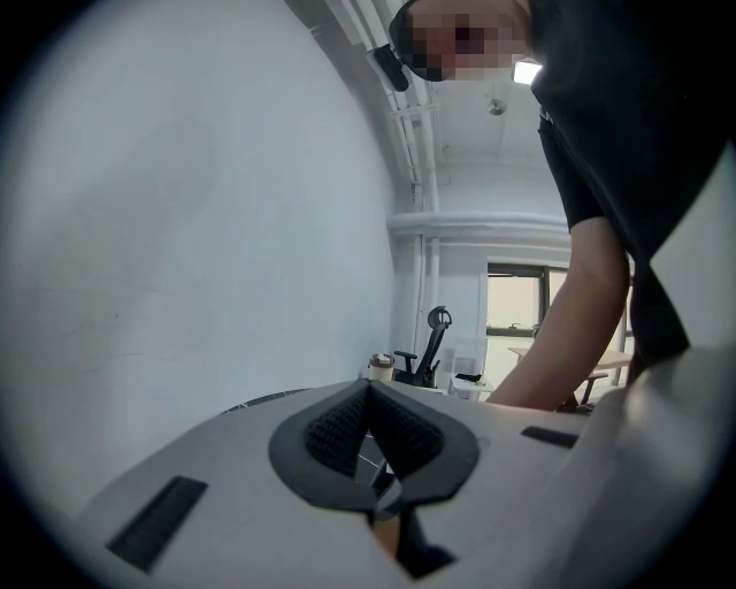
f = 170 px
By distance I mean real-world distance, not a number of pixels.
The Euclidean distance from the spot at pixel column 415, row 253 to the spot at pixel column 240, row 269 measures 1.91 m.
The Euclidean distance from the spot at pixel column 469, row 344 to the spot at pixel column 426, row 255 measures 1.20 m.
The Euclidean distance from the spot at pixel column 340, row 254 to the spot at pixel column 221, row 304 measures 0.73 m.
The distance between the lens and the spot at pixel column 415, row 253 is 2.05 m.
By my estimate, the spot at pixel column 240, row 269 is 0.47 m from the camera.
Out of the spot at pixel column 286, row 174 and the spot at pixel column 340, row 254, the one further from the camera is the spot at pixel column 340, row 254.
